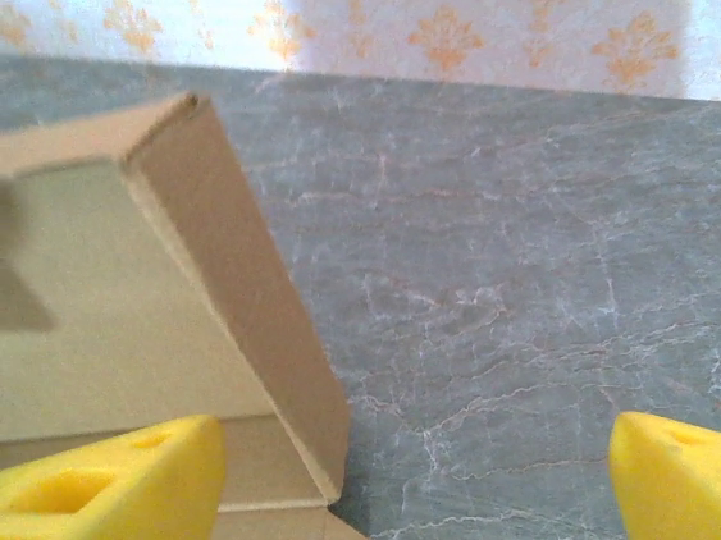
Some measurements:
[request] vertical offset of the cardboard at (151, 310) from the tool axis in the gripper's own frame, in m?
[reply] The up/down offset of the cardboard at (151, 310) from the tool axis, in the end effector's frame, is 0.024 m down.
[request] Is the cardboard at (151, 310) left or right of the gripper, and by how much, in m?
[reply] Centering the tool tip on the cardboard at (151, 310) calls for a sideways translation of 0.094 m to the left.
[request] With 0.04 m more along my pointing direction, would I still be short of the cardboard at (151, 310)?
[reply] Yes.
